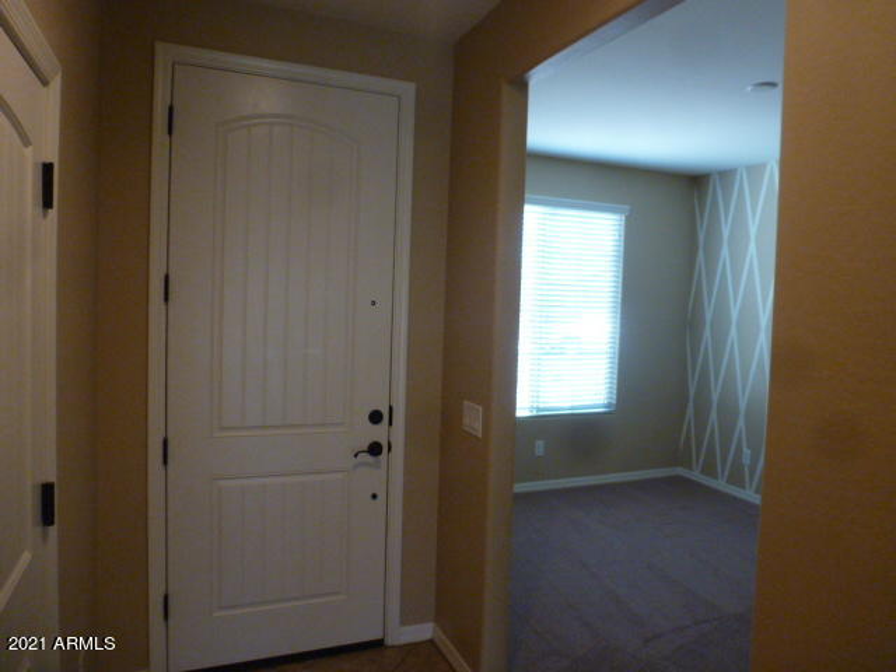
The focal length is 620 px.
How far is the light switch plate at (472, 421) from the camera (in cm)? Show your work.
Edges: (473, 402), (472, 435)
True size ≈ 13.6 cm
Size in the image = √((473 − 472)² + (435 − 402)²) = 33 px
Distance = focal length × true size / size in the image = 620 × 13.6 / 33 = 255.5 cm
